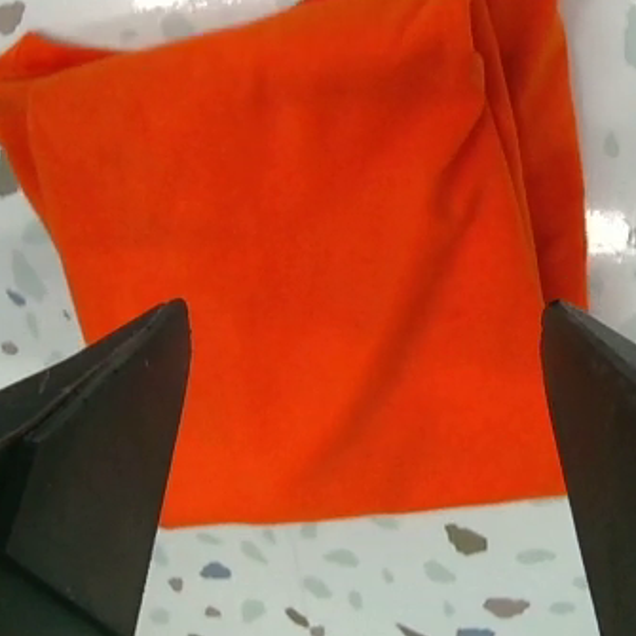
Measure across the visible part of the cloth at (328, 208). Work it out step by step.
True span ≈ 19.0 cm
Edges: (50, 235), (581, 185)
Span in the image = √((581 − 50)² + (235 − 185)²) = 533 px
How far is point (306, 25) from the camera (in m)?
0.22
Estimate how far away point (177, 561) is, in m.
0.39
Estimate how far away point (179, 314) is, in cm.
14.2
